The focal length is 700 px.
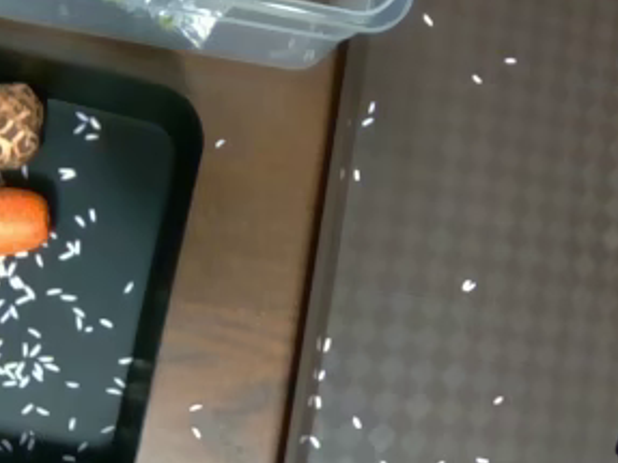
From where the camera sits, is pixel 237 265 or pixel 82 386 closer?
pixel 82 386

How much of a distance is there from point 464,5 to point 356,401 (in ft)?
0.737

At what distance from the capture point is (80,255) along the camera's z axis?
1.078 ft

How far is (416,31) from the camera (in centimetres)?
38.2

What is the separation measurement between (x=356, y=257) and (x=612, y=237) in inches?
6.06

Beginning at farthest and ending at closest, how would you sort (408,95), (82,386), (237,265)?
1. (408,95)
2. (237,265)
3. (82,386)

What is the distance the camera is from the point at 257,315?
0.352 m

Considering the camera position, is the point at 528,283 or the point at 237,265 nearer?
the point at 237,265

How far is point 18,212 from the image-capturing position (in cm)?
30.4

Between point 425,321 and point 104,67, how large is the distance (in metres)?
0.205

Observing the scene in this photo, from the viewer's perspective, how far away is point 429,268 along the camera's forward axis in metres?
0.374

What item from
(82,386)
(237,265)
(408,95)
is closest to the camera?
(82,386)

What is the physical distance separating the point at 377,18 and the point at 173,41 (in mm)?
114

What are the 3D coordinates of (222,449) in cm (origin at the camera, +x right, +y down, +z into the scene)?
(-4.2, 10.5, 34.3)

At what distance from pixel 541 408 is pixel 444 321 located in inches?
2.86

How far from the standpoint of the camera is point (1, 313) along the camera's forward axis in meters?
0.319

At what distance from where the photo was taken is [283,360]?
354mm

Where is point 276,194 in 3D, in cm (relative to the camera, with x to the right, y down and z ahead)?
(-1.7, -1.9, 35.8)

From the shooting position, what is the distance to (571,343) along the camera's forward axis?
39.2 cm

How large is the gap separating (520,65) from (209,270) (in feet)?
0.687

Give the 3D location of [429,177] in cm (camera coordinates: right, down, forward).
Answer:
(6.5, -2.9, 37.8)

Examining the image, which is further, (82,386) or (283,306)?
(283,306)

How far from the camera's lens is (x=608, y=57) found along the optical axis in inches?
16.20
